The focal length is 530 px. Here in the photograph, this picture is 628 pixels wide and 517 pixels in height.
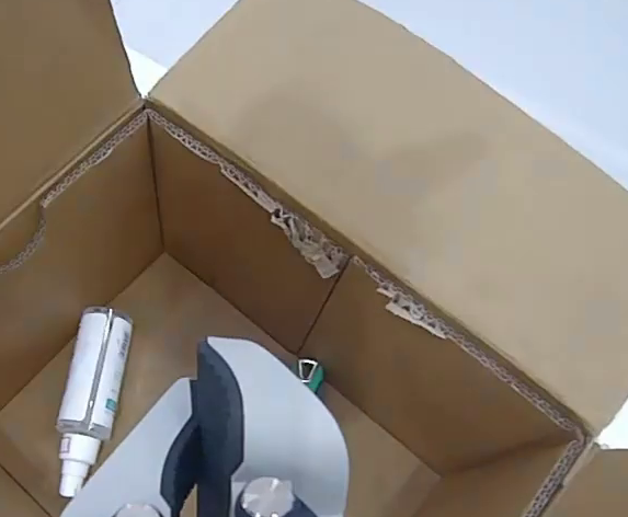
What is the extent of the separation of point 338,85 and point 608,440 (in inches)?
13.72

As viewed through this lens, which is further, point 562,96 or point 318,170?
point 562,96

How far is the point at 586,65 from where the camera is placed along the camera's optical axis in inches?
67.29

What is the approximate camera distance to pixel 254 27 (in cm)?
34.3

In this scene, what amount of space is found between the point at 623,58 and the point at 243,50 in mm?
1744

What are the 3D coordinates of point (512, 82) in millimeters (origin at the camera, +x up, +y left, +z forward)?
(462, -531, 1626)

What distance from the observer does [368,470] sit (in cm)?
38.4

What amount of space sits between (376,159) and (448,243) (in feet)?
0.200

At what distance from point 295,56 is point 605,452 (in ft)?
0.878

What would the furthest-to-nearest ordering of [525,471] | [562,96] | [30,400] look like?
[562,96], [30,400], [525,471]

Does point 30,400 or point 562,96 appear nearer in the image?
point 30,400

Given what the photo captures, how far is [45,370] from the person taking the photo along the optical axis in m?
0.380

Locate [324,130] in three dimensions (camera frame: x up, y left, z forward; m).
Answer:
(0.068, -0.005, 0.317)

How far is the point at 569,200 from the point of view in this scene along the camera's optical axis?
0.313 m

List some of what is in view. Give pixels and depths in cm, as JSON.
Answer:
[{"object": "cardboard box", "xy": [236, 256], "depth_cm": 36.8}]

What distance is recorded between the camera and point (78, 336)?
1.179ft

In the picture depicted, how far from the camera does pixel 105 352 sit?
35.3cm

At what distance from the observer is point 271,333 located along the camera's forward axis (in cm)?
41.9
